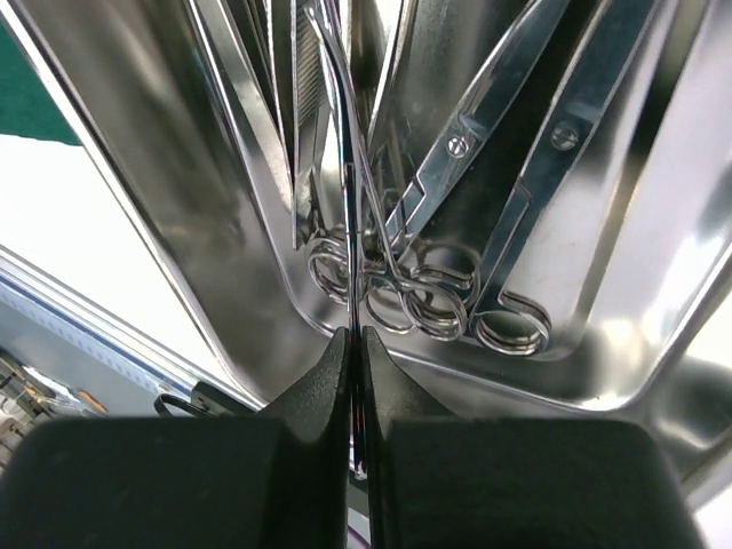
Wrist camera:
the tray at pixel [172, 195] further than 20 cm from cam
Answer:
nope
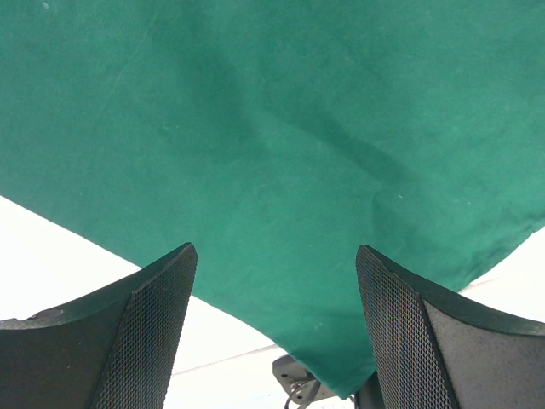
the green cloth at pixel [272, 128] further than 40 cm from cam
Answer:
nope
